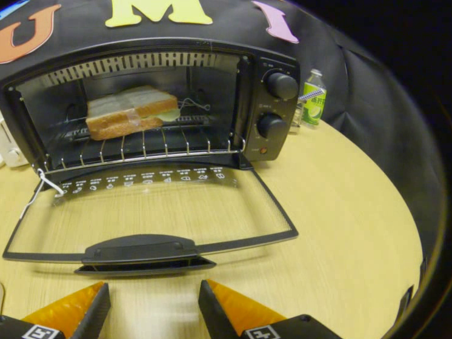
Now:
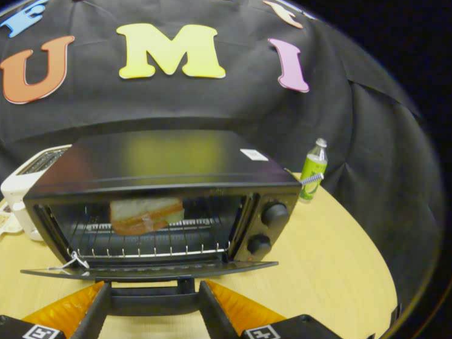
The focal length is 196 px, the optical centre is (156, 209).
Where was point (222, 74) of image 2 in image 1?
[209, 21]
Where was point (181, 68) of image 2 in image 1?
[167, 16]
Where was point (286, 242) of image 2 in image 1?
[298, 155]
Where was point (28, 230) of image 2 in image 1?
[7, 156]
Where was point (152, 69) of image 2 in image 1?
[138, 18]
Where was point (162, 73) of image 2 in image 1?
[148, 21]
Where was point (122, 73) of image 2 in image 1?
[108, 23]
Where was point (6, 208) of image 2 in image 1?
out of view
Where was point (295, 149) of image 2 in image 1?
hidden
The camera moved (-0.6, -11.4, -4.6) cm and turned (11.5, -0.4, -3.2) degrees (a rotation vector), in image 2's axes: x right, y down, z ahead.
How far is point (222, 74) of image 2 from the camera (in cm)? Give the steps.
Match in image 1: (209, 21)
Lens distortion: too large to triangulate
Depth ≈ 45.5 cm
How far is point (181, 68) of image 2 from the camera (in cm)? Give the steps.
Match in image 1: (167, 16)
Lens distortion: too large to triangulate
Depth ≈ 44.8 cm
